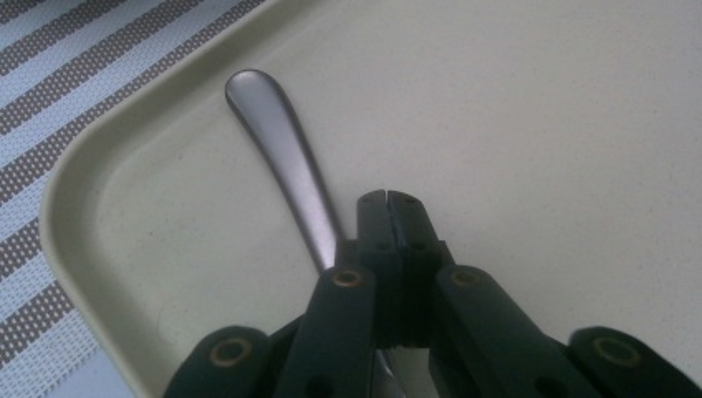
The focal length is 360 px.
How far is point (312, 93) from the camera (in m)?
0.128
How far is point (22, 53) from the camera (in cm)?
13.6
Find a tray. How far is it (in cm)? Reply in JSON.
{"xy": [100, 249], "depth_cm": 11.1}
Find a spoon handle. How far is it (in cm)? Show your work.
Pixel: (282, 156)
Edges: (274, 175), (312, 154)
Apparent size = √((312 − 274)² + (175 − 154)²) = 43 px
Real size ≈ 1.4 cm
Distance from the camera = focal length × real size ÷ apparent size = 360 × 1.4 ÷ 43 = 11.7 cm
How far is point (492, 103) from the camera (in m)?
0.128
